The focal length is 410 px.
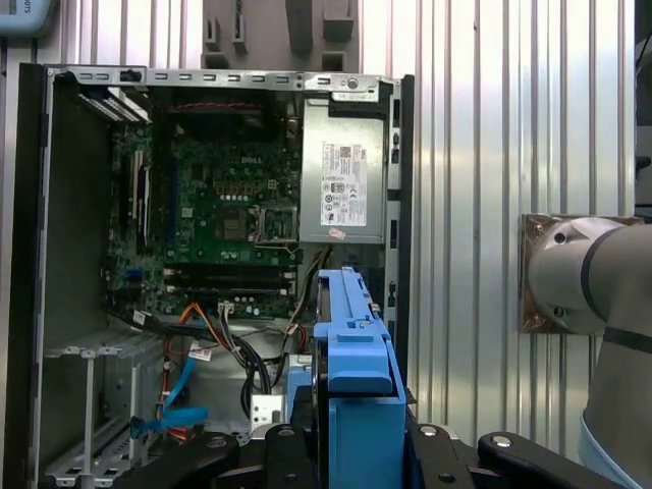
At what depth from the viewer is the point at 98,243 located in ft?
1.591

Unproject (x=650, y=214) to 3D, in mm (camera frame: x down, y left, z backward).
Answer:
(-88, -831, -1015)

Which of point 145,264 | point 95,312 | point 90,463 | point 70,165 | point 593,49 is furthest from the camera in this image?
point 593,49

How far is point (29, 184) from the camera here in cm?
36.1

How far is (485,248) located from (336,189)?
268 mm

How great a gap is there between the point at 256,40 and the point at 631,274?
0.514 meters

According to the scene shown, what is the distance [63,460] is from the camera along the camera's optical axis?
39.6cm

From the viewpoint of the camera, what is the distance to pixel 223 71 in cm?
36.5

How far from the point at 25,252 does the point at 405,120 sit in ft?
1.196

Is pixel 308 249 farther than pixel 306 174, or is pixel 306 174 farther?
pixel 308 249

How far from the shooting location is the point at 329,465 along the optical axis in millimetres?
111

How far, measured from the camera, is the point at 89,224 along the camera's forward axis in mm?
459

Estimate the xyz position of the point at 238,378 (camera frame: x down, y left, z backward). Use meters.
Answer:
(0.170, 0.111, -0.529)

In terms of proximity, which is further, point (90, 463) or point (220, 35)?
point (220, 35)

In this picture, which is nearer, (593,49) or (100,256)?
(100,256)

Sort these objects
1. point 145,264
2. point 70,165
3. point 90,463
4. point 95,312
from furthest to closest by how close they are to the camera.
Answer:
1. point 145,264
2. point 95,312
3. point 70,165
4. point 90,463

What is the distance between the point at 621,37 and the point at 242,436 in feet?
2.414

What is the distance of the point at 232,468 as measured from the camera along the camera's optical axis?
4.07 inches

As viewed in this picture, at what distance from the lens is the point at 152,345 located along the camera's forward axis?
16.92 inches

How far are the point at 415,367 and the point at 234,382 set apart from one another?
24.0cm

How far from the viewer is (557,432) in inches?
21.24

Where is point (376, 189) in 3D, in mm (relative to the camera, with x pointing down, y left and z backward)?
(-55, -49, -379)

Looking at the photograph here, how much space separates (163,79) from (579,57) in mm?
541
